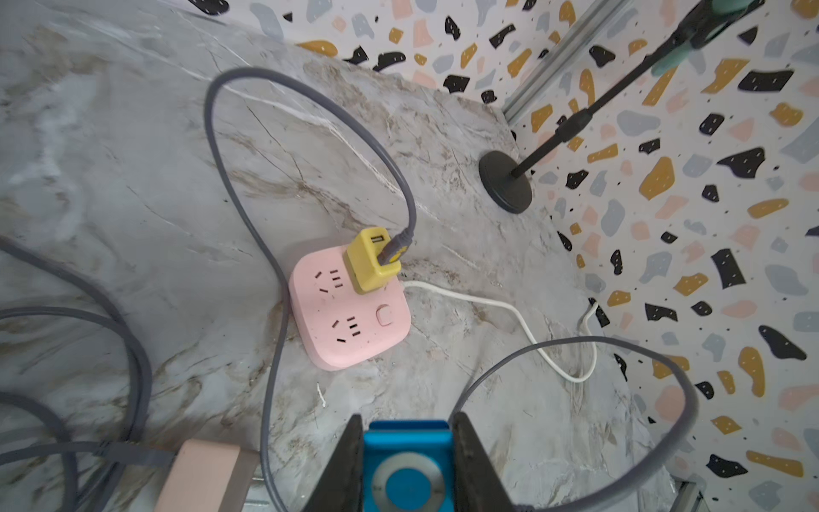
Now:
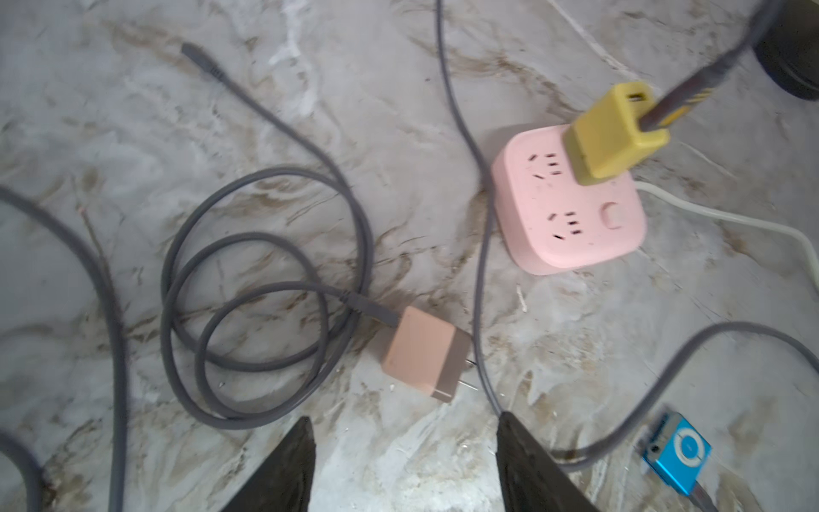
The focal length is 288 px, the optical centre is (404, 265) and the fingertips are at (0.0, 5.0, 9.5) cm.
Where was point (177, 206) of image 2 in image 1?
out of view
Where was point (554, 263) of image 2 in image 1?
[337, 363]
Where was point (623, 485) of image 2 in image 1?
out of view
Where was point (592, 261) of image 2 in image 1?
[372, 354]
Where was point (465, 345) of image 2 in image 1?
[251, 466]
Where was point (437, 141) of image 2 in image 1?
[236, 257]
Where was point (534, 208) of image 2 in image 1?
[319, 319]
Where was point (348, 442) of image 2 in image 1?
out of view
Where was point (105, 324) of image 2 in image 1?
out of view
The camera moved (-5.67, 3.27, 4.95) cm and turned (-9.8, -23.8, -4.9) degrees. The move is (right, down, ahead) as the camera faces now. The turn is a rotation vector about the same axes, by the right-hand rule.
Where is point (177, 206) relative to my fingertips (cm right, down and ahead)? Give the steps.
In image 1: out of view, so can't triangulate
Depth ≈ 18.8 cm
Right of the camera ≈ -14.9 cm
Down from the camera ≈ -3.7 cm
From the fingertips = (right, down, depth) - fingertips = (-14.9, -3.7, 18.8) - (0.0, 5.0, 9.5) = (-14.9, -8.7, 9.3) cm
Between the fingers? no
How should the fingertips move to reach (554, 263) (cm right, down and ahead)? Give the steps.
In image 1: (337, 363)
Lens distortion: small
With the camera's turn undone = (337, 363) rotated by (9.8, 23.8, 4.9) degrees = (453, 308)
Shift in x = 453 - 554 = -101 px
Pixels from centre = 453 - 404 = 49 px
Depth = (focal length · move right - pixels from centre · move ahead) / shift = (288 · (-5.67) - 49 · 4.95) / (-101) = (-1632.96 - 242.55) / (-101) = -1875.51 / (-101) = 18.6 cm
Right of the camera = (x - centre x) · depth / focal length = (554 - 404) · 18.6 / 288 = 9.7 cm
Down from the camera = (y - centre y) · depth / focal length = (263 - 265) · 18.6 / 288 = -0.1 cm
From the fingertips = (right, down, depth) - fingertips = (9.7, -0.1, 18.6) - (0.0, 5.0, 9.5) = (9.7, -5.1, 9.1) cm
Between the fingers? no
